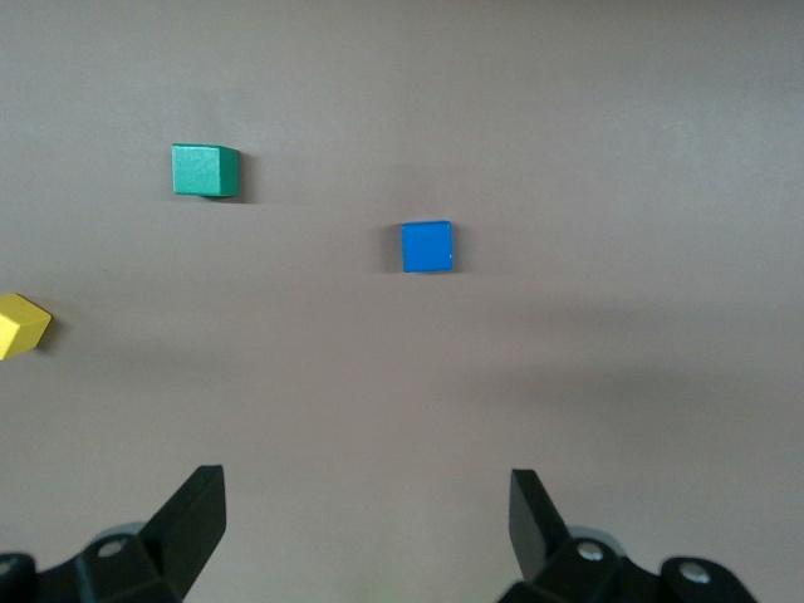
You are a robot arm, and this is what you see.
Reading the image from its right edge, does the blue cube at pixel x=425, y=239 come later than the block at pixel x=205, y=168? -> no
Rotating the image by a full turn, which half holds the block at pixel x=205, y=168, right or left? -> left
